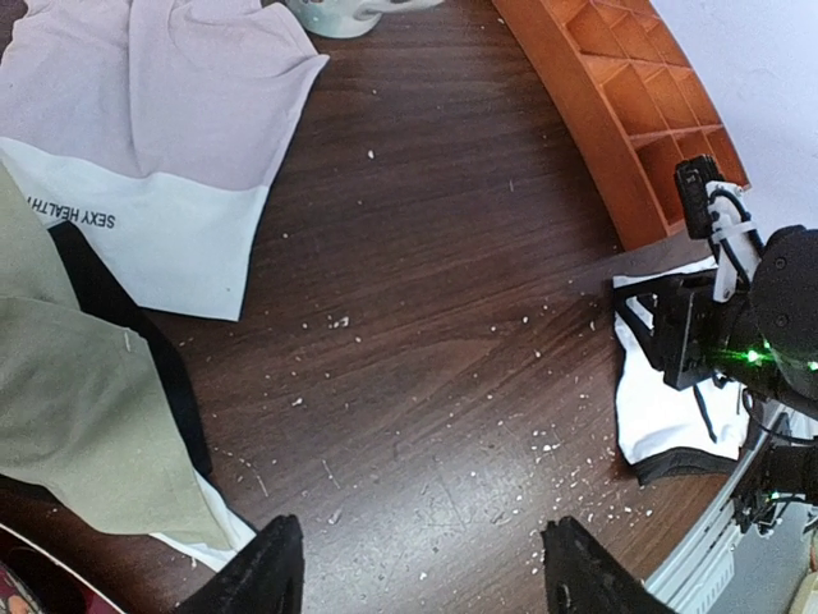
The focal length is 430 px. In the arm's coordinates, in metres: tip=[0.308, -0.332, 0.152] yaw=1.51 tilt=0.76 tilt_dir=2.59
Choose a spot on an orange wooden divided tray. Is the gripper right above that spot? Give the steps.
Orange wooden divided tray: pixel (626, 90)
Where the gripper would land: (319, 467)
Offset right in the image ~ 0.267 m
Offset up in the image ~ 0.335 m
Image right, in the arm's axes = (cos(yaw), sin(yaw)) = (cos(1.51), sin(1.51)) = (0.061, 0.998)
Image up, in the arm's axes = (-sin(yaw), cos(yaw)) = (-0.998, 0.061)
Move = offset right * image right + offset up * image up = 0.267 * (0.061, 0.998) + 0.335 * (-0.998, 0.061) = (-0.318, 0.287) m
Goal = tip + move = (0.308, -0.332) + (-0.318, 0.287) = (-0.010, -0.045) m
Distance to move = sqrt((-0.318)**2 + 0.287**2) = 0.428 m
Lined up (within 0.02 m)? 0.428 >= 0.02, so no
